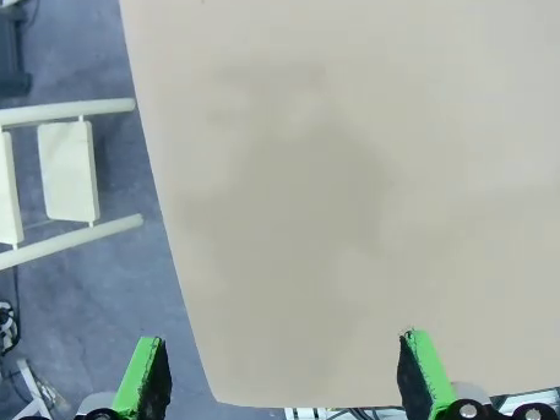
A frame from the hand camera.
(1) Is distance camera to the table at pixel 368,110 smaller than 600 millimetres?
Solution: yes
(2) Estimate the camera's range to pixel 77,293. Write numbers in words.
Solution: one thousand five hundred eighteen millimetres
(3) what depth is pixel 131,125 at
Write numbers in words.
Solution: one thousand two hundred seventy-seven millimetres
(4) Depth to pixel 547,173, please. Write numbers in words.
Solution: two hundred ninety-four millimetres
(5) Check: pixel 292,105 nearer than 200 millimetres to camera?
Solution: no
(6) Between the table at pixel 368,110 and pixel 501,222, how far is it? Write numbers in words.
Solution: one hundred thirty-three millimetres
